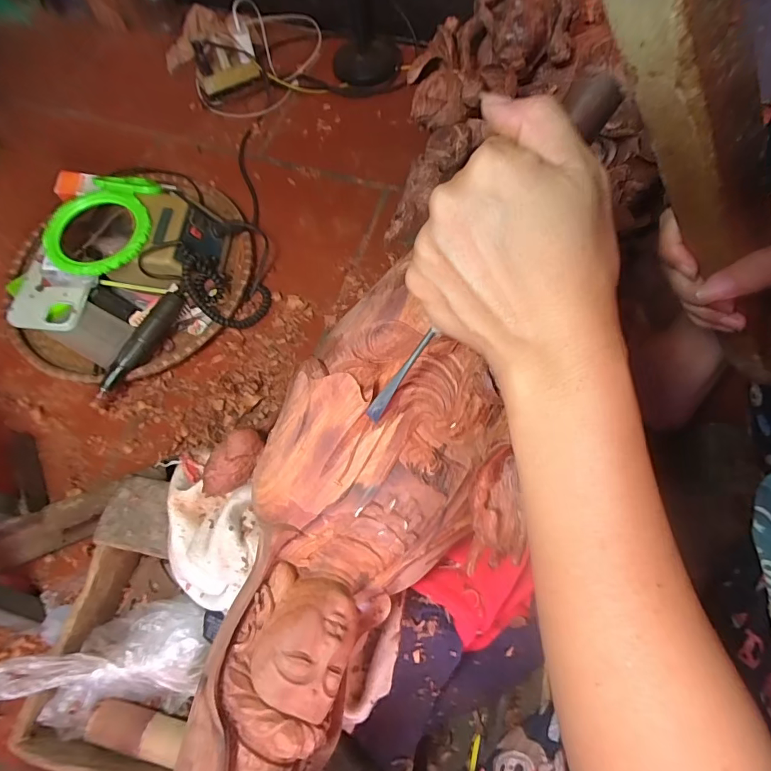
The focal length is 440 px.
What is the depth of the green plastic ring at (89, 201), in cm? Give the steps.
Endpoints: (44, 227), (152, 227)
Actual size ≈ 13.9 cm
Apparent size = 152 − 44 = 108 px
Depth = focal length × actual size / apparent size = 440 × 13.9 / 108 = 56.6 cm
